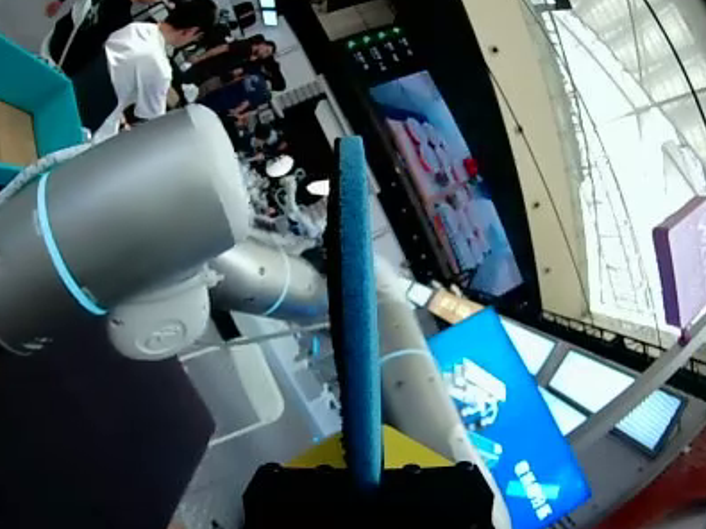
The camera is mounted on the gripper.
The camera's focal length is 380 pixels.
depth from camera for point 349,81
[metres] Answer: approx. 6.794 m
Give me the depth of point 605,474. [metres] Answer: approx. 1.891 m
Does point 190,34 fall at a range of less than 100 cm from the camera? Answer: nope
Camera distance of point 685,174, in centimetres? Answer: approx. 348.4 cm
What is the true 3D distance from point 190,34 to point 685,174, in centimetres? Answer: approx. 555.7 cm
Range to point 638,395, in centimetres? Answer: approx. 150.3 cm
